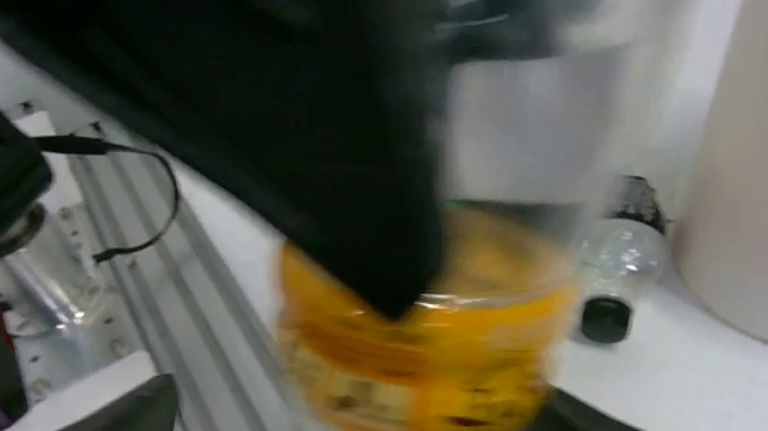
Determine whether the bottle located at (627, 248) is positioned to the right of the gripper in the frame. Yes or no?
yes
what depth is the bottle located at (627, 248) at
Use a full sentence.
The estimated depth of the bottle located at (627, 248) from the camera is 37.3 centimeters.
